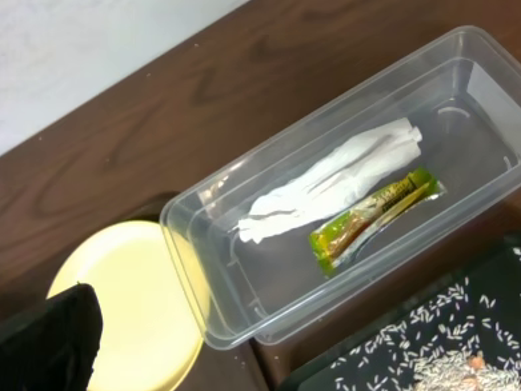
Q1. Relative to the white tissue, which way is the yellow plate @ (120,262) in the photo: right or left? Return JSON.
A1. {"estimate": "left"}

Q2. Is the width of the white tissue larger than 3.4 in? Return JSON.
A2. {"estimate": false}

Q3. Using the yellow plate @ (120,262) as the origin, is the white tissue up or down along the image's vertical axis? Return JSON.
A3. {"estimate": "up"}

